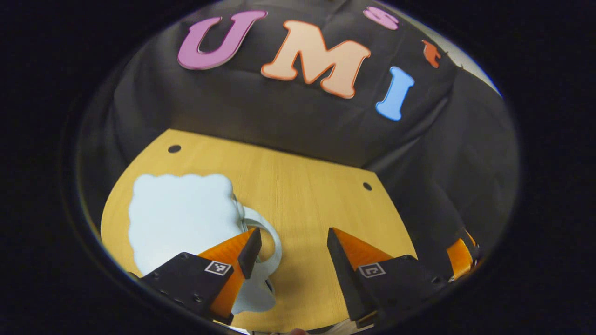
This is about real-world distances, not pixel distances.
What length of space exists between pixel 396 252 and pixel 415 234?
0.333 m

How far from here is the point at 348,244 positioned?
104 mm

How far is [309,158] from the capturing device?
652mm

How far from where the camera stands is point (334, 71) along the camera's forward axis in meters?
0.369

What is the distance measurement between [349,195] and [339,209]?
102mm

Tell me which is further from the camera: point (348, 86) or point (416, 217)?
point (416, 217)

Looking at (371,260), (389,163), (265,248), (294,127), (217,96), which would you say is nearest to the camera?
(371,260)

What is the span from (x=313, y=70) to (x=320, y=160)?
17.00 inches

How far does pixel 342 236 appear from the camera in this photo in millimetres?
119

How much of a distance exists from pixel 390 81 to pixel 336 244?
633 mm

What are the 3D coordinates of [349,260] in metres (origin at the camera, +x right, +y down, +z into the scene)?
(0.036, 0.070, 0.080)

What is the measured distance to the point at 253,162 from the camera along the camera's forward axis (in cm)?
51.7

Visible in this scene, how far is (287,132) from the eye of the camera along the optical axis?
0.543 meters

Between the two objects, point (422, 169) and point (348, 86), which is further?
point (422, 169)

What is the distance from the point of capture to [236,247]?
0.319ft

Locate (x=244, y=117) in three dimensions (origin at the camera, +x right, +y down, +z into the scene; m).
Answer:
(-0.190, -0.217, 0.478)

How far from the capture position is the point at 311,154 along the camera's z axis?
2.086 feet
